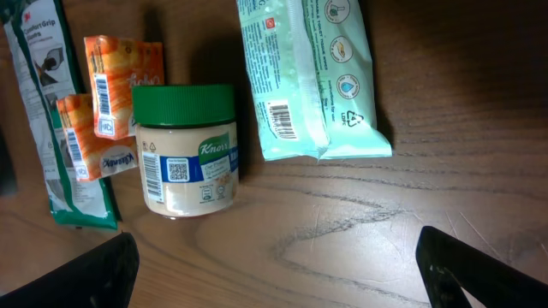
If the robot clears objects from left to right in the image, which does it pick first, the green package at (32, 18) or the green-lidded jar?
the green package
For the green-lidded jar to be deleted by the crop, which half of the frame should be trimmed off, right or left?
left
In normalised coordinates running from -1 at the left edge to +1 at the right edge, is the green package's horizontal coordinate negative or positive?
negative
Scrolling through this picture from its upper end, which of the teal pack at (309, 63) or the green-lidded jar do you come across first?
the teal pack
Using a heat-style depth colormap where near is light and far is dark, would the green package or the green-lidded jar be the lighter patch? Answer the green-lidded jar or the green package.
the green-lidded jar
